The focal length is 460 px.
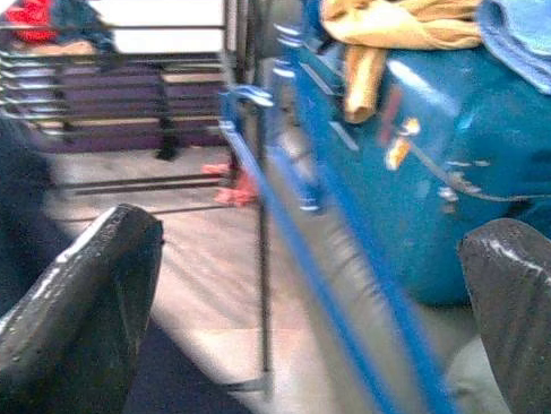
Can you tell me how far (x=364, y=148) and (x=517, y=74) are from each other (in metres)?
0.195

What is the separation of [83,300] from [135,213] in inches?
1.09

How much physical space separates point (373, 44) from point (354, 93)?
62mm

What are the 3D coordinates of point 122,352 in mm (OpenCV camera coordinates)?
(-26, 25, 77)

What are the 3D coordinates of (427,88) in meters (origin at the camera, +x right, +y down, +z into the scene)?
(0.162, -0.126, 0.491)

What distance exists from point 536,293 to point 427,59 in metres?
0.506

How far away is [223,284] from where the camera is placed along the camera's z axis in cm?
113.0

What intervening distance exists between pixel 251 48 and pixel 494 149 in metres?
0.595

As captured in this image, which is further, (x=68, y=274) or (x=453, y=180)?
(x=453, y=180)

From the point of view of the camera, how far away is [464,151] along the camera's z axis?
0.439 m

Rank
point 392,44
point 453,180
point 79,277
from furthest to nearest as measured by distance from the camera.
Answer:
point 392,44 → point 453,180 → point 79,277

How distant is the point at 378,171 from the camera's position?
576 millimetres

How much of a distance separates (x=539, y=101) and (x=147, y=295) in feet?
1.513

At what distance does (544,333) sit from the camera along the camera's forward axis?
0.070 metres

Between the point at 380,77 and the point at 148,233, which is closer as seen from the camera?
the point at 148,233

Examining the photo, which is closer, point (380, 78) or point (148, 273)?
point (148, 273)

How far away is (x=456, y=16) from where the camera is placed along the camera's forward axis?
23.30 inches

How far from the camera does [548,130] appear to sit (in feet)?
1.393

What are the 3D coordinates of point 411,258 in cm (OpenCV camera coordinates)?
(15.4, 5.8, 51.8)

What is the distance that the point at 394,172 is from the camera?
540 mm

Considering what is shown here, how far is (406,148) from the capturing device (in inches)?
20.38

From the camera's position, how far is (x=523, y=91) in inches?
17.71

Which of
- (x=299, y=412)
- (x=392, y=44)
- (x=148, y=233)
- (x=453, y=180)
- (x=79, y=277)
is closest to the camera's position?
(x=79, y=277)
